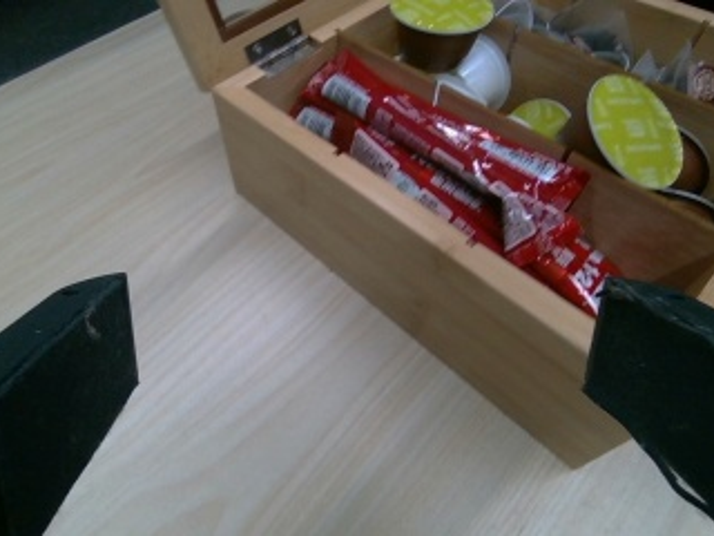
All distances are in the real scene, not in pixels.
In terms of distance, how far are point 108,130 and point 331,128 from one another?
18.3cm

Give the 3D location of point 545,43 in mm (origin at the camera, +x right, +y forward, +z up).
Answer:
(99, 264, 119)

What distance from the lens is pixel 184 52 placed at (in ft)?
0.759

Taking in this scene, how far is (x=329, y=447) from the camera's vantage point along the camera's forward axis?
212 mm

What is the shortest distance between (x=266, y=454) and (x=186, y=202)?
16.4 cm

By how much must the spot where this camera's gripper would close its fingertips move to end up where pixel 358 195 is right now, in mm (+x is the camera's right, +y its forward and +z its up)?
(-1, 89, 37)

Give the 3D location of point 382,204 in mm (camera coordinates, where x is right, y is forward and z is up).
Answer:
(10, 196, 26)

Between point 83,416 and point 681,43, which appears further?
point 681,43

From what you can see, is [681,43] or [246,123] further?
[681,43]

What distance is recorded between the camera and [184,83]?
1.193 feet

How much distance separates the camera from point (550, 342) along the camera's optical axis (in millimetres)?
173

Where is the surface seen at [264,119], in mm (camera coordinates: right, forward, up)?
(-44, 224, 70)

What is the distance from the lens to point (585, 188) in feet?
0.709

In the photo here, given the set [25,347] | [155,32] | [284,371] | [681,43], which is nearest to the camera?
[25,347]

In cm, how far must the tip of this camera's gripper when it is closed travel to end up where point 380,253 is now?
10.6

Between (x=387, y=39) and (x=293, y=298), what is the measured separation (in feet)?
0.533

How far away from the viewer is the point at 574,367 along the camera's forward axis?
171 mm

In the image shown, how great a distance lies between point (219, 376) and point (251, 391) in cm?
1.8

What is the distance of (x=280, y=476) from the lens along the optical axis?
20.4 centimetres

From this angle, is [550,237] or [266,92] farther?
[266,92]

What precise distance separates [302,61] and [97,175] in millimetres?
158

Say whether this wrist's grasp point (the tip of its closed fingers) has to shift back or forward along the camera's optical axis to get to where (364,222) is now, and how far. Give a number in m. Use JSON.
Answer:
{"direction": "forward", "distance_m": 0.098}

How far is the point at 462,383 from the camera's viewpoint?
0.232 m

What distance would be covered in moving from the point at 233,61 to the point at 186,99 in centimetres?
13.0

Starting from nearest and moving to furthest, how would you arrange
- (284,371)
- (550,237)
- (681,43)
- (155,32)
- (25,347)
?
(25,347)
(550,237)
(284,371)
(681,43)
(155,32)

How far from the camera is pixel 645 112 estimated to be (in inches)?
8.60

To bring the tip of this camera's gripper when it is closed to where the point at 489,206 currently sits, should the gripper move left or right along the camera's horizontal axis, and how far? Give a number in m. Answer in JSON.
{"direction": "right", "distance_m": 0.051}
